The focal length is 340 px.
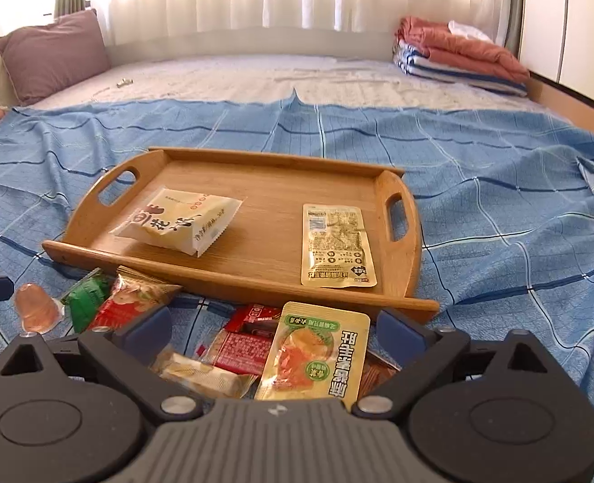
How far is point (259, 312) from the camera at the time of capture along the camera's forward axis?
0.825ft

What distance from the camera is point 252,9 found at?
4.343 ft

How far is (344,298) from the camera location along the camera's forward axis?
9.80 inches

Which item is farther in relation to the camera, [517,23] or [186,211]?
[517,23]

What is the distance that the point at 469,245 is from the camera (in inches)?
13.38

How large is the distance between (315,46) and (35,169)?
1.393 meters

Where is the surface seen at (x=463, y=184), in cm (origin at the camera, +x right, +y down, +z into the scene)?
(22.2, -7.4, 40.7)

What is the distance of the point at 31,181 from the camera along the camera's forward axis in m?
0.433

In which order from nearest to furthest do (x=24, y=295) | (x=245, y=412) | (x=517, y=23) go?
1. (x=245, y=412)
2. (x=24, y=295)
3. (x=517, y=23)

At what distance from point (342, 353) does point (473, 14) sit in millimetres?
1803

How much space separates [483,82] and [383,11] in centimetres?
61.0

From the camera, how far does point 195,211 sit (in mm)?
316

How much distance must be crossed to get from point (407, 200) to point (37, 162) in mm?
642

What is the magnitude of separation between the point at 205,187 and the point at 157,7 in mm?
1543

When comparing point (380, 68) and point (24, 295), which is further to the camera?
point (380, 68)

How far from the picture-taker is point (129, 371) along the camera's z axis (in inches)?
2.55

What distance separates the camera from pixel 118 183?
0.418m

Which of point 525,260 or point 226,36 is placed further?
point 226,36

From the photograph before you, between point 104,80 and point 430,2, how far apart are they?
62.20 inches

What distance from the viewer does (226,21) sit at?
1.366m

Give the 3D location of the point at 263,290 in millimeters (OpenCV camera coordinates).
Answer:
(-25, 37, 254)

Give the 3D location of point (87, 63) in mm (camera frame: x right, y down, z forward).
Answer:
(-1038, -887, 1274)

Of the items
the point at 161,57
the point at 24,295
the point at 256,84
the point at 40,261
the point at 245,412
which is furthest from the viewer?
the point at 161,57
